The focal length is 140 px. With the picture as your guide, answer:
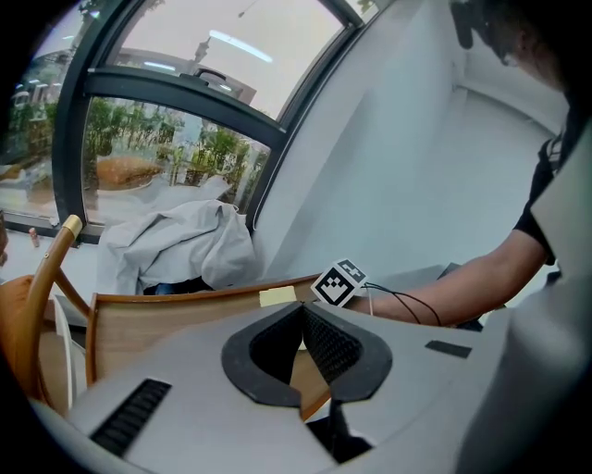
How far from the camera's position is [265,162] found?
2.035 feet

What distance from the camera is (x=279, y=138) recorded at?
535 millimetres

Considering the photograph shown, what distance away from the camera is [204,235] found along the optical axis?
18.17 inches

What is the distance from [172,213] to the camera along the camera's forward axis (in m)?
0.443

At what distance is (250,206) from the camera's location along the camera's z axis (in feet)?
2.291

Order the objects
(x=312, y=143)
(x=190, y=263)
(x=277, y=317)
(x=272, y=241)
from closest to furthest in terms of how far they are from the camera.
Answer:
(x=277, y=317) < (x=190, y=263) < (x=312, y=143) < (x=272, y=241)

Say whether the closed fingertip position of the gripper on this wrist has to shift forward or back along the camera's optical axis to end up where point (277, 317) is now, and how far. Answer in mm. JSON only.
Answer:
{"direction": "back", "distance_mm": 30}

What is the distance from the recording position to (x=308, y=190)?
0.460 m

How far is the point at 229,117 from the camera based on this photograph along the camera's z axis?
0.393 m

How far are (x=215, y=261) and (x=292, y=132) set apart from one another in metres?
0.574

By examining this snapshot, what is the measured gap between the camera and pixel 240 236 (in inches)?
18.71

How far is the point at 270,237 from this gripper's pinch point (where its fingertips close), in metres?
0.494

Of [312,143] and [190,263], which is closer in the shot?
[190,263]

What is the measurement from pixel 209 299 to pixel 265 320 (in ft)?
0.830

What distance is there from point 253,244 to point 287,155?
449 mm

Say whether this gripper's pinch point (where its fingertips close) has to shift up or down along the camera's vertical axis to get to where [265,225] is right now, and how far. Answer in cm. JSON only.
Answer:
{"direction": "up", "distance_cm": 9.8}

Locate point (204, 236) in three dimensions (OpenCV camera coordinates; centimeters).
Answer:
(-33.9, 0.5, 45.7)

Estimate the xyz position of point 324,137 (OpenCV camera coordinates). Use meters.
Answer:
(0.093, -0.340, 0.425)

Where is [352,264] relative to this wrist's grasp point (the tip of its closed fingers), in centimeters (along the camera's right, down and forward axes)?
(10.4, 0.6, 16.0)

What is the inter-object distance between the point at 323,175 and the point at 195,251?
50.0 cm

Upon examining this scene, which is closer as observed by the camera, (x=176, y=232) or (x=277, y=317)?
(x=277, y=317)

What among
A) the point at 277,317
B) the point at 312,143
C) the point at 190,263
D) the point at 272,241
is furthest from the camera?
the point at 272,241

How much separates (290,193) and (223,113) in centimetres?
39.8

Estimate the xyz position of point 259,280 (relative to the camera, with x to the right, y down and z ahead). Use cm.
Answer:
(-17.0, 20.1, 59.6)

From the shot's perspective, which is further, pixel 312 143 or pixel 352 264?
pixel 312 143

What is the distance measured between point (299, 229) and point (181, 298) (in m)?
0.428

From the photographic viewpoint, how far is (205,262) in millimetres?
395
